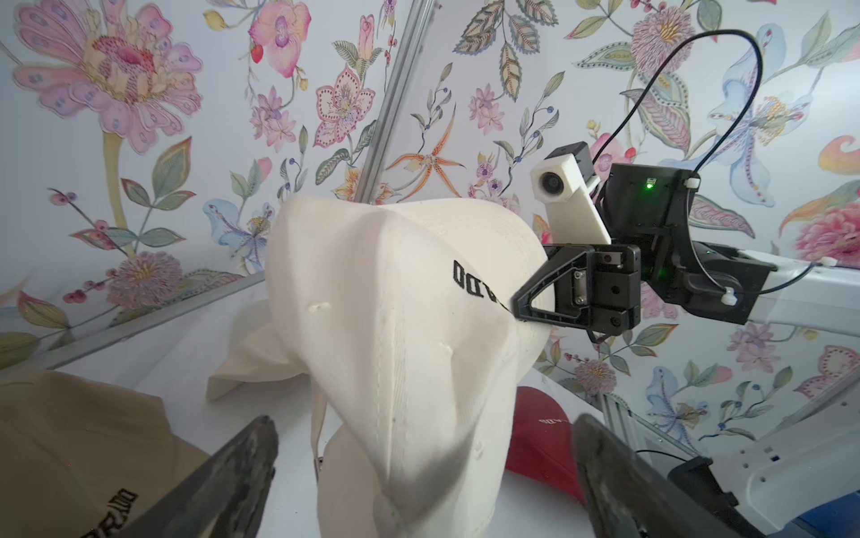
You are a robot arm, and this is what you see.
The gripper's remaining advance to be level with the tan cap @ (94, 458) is 7.6 centimetres.
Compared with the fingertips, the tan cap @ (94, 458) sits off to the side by 24.6 centimetres left.
